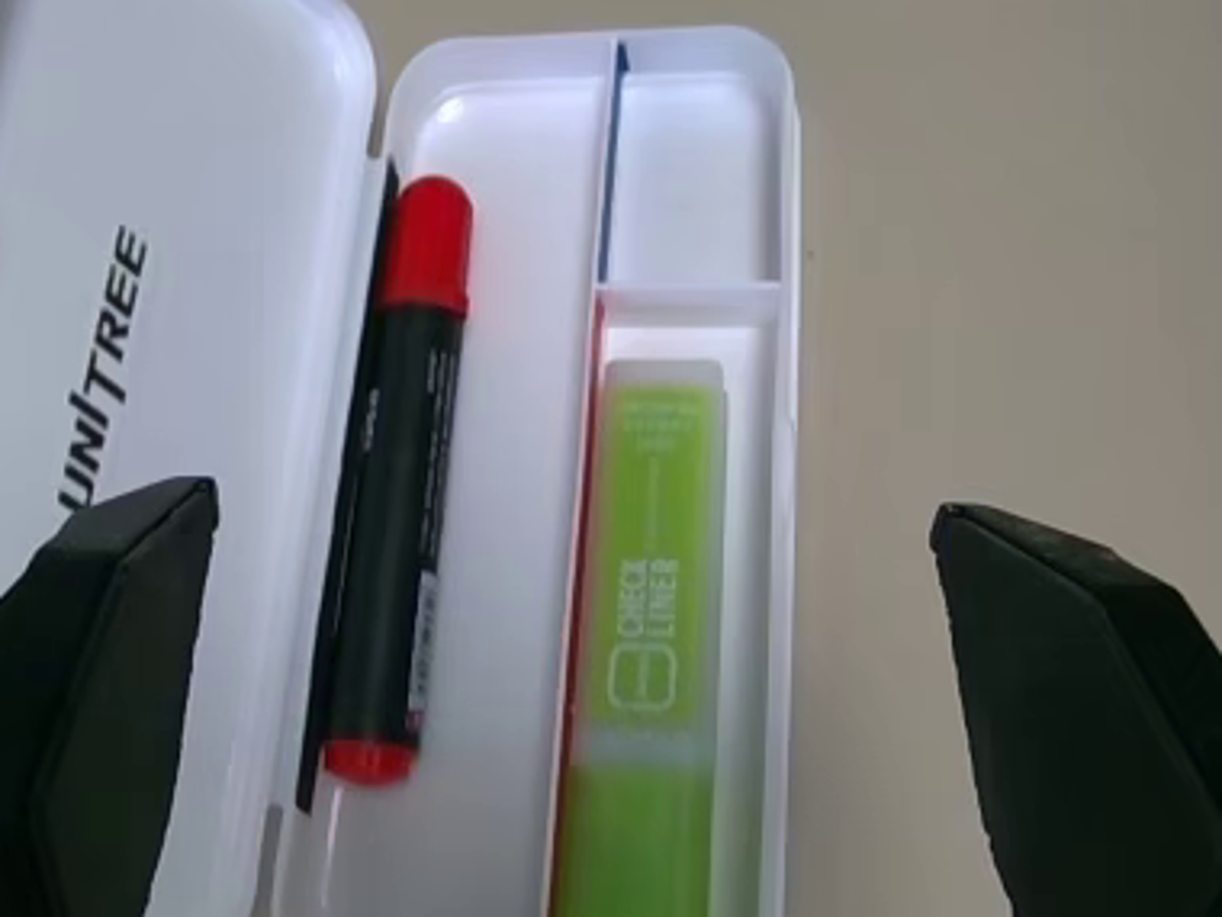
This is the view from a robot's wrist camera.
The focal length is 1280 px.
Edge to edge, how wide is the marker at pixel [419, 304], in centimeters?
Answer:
About 1.6 centimeters.
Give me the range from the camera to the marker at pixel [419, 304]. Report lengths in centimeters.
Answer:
About 25.6 centimeters.
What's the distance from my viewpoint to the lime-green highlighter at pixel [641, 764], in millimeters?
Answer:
About 219 millimeters.
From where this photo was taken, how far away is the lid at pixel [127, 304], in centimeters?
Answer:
About 22.8 centimeters.
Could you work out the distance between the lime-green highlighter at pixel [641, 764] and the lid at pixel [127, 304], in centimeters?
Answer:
About 12.2 centimeters.
